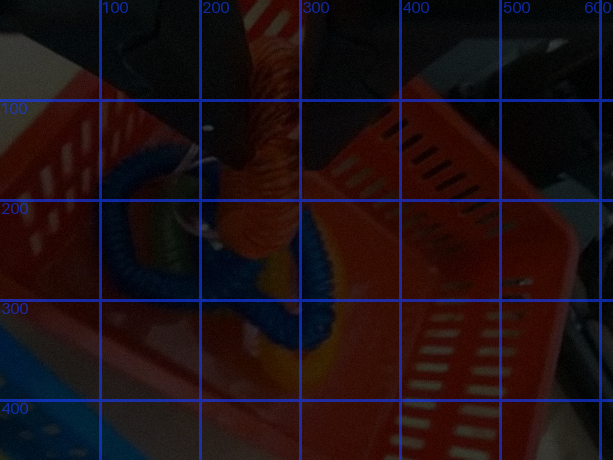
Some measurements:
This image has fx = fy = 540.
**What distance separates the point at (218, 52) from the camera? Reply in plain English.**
The picture puts the point at (218, 52) at a depth of 8.1 centimeters.

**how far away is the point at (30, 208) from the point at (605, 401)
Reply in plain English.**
The actual distance between the point at (605, 401) and the point at (30, 208) is close to 24.3 centimeters.

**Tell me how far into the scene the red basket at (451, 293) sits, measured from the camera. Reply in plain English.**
The distance between the camera and the red basket at (451, 293) comes out to 21.0 centimeters.

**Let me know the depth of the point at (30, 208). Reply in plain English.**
The distance from the camera to the point at (30, 208) is 12.1 centimeters.

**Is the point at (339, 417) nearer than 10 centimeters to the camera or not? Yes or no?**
no

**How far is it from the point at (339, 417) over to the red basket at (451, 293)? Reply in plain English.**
As the crow flies, the point at (339, 417) to the red basket at (451, 293) is 6.6 centimeters.

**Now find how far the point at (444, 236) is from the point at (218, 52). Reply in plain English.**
Measured in 3D, the distance from the point at (218, 52) to the point at (444, 236) is 14.9 centimeters.

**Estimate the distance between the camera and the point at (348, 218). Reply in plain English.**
In camera coordinates, the point at (348, 218) has a depth of 20.9 centimeters.

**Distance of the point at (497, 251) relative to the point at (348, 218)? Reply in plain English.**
In the real scene, the point at (348, 218) and the point at (497, 251) are separated by 5.9 centimeters, point to point.

